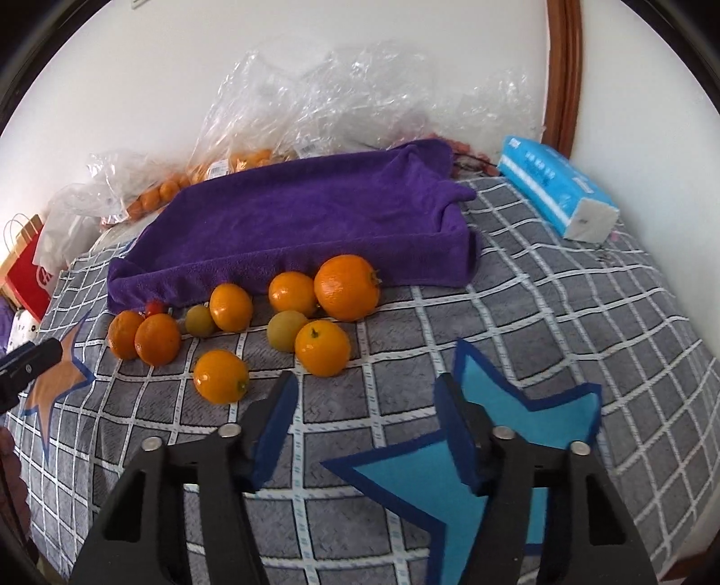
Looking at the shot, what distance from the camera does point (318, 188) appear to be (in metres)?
0.319

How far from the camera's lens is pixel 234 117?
0.337 meters

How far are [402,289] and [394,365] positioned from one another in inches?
2.42

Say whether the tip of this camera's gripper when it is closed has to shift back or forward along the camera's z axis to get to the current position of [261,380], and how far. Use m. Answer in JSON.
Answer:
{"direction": "forward", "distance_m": 0.032}

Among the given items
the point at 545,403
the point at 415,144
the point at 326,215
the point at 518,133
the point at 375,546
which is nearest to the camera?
the point at 375,546

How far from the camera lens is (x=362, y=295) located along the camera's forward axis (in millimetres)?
169

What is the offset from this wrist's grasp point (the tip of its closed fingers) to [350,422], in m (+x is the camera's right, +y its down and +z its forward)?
(-0.009, 0.026, 0.011)

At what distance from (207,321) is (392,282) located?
138 mm

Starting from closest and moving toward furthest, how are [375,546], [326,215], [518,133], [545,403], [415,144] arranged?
[375,546], [545,403], [326,215], [415,144], [518,133]

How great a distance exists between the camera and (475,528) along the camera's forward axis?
0.094 m

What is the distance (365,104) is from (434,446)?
378 millimetres

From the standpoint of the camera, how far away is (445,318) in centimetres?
18.2

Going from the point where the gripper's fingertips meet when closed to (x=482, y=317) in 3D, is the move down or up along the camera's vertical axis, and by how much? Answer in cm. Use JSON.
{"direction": "up", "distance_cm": 3.0}

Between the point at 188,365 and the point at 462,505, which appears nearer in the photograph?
the point at 462,505

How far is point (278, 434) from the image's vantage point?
84 mm

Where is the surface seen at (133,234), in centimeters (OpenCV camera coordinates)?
(-37.5, -11.7, 32.0)

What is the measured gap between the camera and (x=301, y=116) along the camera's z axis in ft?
1.111

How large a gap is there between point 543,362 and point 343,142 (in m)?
0.360

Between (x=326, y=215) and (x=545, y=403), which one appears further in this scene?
(x=326, y=215)

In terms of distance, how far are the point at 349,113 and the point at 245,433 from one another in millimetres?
381

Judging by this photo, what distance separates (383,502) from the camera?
0.105 metres

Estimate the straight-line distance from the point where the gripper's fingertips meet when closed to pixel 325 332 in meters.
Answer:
0.037

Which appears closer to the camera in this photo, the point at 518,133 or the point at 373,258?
the point at 373,258

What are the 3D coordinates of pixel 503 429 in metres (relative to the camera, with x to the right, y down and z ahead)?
(0.043, 0.038, 0.072)

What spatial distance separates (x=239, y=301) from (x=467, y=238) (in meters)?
0.169

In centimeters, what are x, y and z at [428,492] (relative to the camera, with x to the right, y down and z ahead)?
(3.0, 8.8, 10.8)

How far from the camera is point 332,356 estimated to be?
148 millimetres
